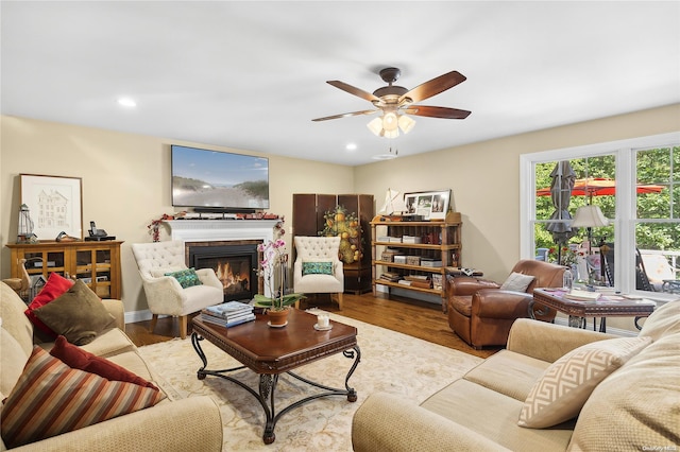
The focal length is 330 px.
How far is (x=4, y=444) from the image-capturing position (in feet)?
3.18

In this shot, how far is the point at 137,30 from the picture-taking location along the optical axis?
201cm

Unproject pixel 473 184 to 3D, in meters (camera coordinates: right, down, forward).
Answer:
(1.94, -0.61, 4.86)

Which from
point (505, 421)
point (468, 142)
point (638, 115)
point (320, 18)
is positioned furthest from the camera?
point (468, 142)

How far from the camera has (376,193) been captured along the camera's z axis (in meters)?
6.28

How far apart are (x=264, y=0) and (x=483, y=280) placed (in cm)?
382

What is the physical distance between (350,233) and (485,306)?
10.1ft

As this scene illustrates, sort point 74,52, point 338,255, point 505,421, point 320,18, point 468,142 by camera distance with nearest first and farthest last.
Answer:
point 505,421, point 320,18, point 74,52, point 468,142, point 338,255

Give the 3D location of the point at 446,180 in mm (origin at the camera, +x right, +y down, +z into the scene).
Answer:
(1658, -701, 5191)

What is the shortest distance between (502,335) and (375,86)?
2.62 m

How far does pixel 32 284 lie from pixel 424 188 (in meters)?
5.09

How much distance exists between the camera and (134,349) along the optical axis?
220 cm

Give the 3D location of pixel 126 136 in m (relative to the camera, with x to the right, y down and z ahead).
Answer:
(-2.68, -1.13, 4.21)

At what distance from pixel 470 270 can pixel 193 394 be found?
3.55 meters

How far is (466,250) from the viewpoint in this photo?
497 cm

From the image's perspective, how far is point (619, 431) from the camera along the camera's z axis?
0.83 meters

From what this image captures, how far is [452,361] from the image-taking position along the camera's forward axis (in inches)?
118

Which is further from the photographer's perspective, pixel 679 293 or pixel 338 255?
pixel 338 255

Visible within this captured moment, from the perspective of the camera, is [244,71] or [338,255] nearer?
[244,71]

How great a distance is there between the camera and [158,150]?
4.46m

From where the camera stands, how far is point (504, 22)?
1958mm

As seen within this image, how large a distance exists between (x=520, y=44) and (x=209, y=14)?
1924mm

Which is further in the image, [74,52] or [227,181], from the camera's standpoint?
[227,181]
